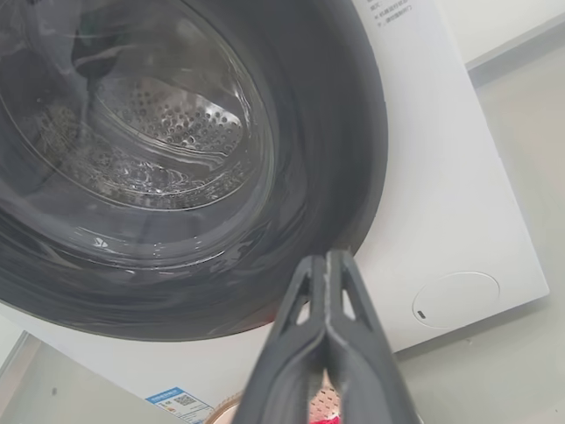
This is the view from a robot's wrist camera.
Q: is the surface at (388, 110) nearer to camera compared to the surface at (382, 254)
A: Yes
Q: The surface at (508, 134) — depth?
A: 76.0 centimeters
Q: the camera and the surface at (57, 378) more than 57 centimeters apart?
A: Yes
Q: Find which of the surface at (365, 186) and the surface at (106, 266) lies farther from the camera.
A: The surface at (106, 266)
Q: What's the depth of the surface at (347, 170) in this frame?
A: 35.0 centimeters
Q: In three-dimensional space, how far apart are the surface at (388, 110) and the surface at (57, 378)?
A: 110.2 centimeters
